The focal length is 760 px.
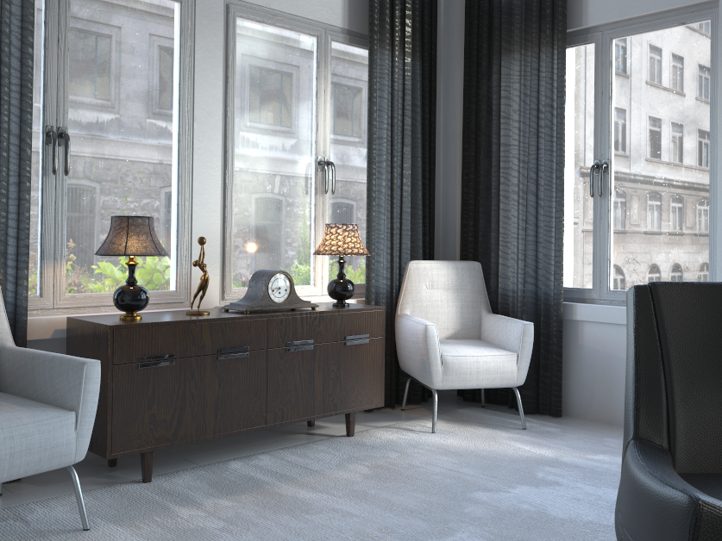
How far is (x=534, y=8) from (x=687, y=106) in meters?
0.99

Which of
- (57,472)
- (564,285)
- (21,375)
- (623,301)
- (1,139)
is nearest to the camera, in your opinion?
(21,375)

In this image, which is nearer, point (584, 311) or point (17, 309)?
point (17, 309)

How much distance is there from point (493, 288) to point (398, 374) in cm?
73

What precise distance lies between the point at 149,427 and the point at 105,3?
179cm

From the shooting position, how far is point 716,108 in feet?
11.7

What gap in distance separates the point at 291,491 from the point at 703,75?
106 inches

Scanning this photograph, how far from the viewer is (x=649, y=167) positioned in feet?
12.6

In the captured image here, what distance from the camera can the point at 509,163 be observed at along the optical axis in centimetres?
429

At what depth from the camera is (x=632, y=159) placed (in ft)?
12.8

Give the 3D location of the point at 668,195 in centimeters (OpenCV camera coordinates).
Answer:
(153, -37, 378)

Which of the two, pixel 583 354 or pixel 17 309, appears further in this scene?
pixel 583 354

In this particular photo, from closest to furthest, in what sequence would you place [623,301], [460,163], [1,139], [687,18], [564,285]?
[1,139] < [687,18] < [623,301] < [564,285] < [460,163]

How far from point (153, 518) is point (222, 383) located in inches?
25.9

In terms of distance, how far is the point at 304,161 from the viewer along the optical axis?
13.1ft

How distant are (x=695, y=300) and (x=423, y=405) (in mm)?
2407

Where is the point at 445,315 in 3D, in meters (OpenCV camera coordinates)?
(0.47, 0.25, 4.23)

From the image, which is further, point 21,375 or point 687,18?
point 687,18

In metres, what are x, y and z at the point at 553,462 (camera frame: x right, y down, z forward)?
(0.81, 0.81, 3.27)

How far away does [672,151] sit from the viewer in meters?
3.76

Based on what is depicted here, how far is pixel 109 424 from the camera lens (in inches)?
109

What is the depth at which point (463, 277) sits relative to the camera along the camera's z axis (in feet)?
14.0

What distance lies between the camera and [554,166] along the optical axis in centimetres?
409
